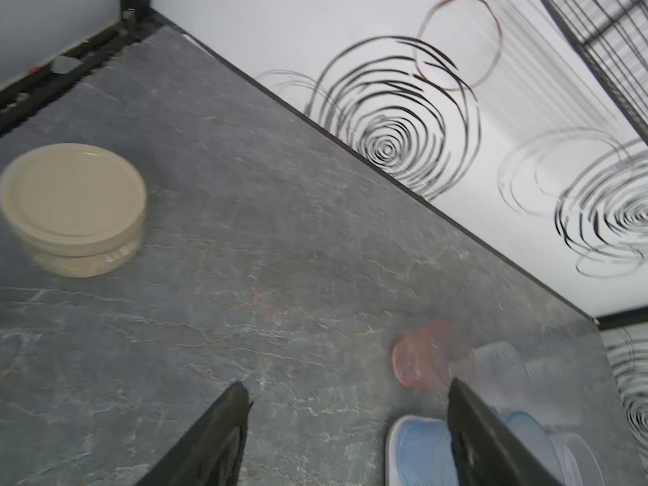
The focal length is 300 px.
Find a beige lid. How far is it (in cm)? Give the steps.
Location: (70, 189)
Opposite edges: (71, 143), (71, 254)
Size in pixels = 254 - 143 = 111 px
Actual size: about 8.0 cm
Distance from the camera = focal length * actual size / size in pixels = 300 * 8.0 / 111 = 21.6 cm
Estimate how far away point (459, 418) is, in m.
0.085
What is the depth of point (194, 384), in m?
0.265
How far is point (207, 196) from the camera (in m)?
0.347
